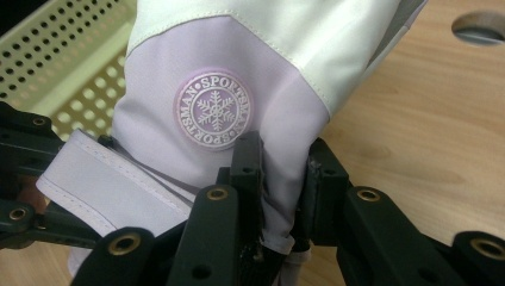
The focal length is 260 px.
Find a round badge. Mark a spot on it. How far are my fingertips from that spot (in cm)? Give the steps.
Where the fingertips would meet: pixel (272, 157), depth: about 11.2 cm
Round badge: pixel (214, 110), depth: about 9.1 cm
Ahead = object depth - fingertip depth = 9.1 - 11.2 = -2.1 cm
Right of the fingertips: about -2.2 cm
Down from the fingertips: about -1.8 cm
Straight-line distance = sqrt(ahead^2 + right^2 + down^2) = sqrt((-2.1)^2 + (-2.2)^2 + (-1.8)^2) = 3.5 cm
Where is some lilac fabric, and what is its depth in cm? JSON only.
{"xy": [280, 197], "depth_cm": 8.9}
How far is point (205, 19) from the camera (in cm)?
8.4
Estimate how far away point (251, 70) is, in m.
0.09
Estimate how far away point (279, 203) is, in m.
0.09
